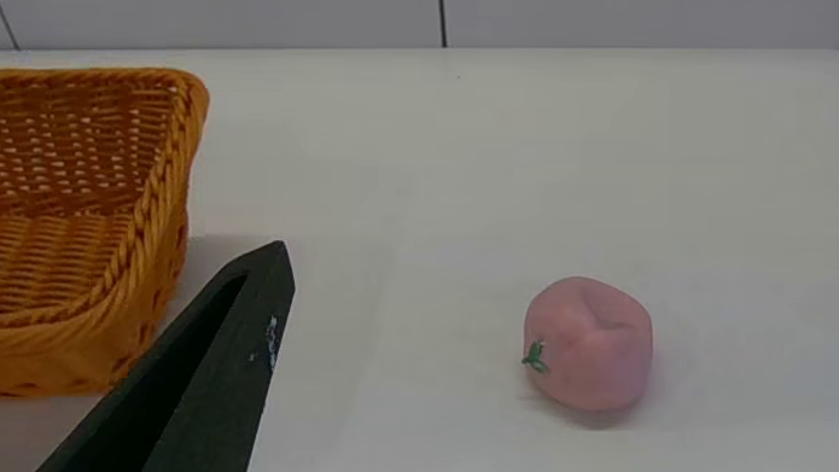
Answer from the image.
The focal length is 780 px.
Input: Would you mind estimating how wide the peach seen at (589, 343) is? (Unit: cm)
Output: 5.4
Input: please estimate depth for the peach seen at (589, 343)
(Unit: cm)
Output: 30.7
